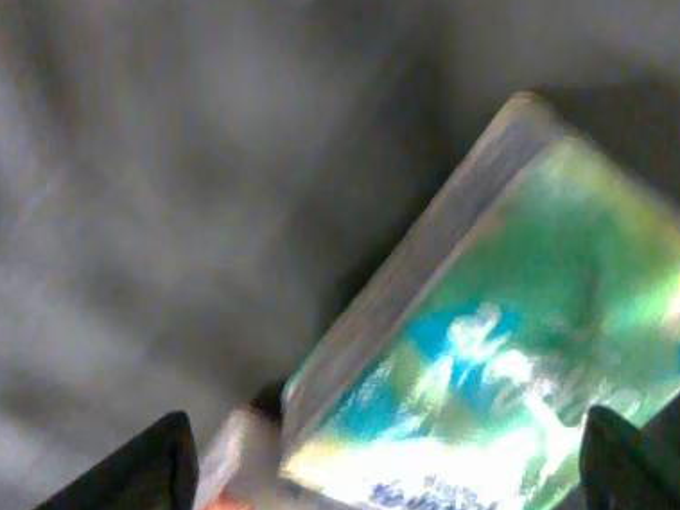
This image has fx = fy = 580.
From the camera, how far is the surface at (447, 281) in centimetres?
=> 9 cm
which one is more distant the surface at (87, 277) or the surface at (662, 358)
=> the surface at (87, 277)
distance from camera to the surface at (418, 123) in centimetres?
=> 10 cm
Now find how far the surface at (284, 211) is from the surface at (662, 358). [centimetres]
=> 7 cm
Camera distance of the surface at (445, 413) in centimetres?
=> 10 cm
